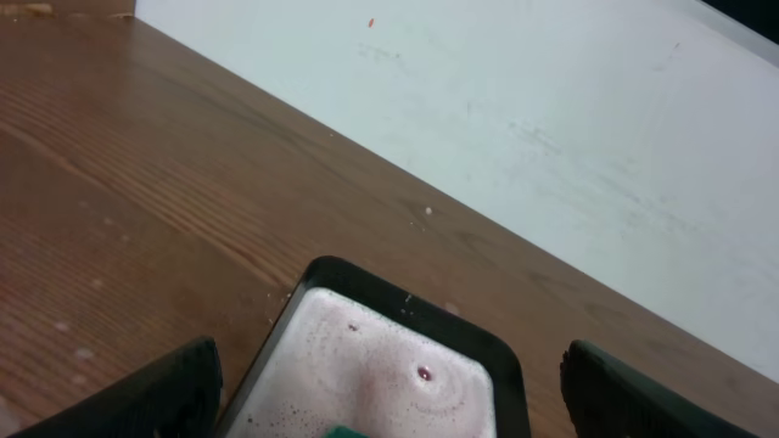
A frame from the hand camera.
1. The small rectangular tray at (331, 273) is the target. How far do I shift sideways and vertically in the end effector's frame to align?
48 millimeters left / 106 millimeters down
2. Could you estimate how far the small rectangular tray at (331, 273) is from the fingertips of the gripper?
227 millimeters
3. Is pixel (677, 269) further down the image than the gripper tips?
no
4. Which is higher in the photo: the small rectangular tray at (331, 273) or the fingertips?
the small rectangular tray at (331, 273)
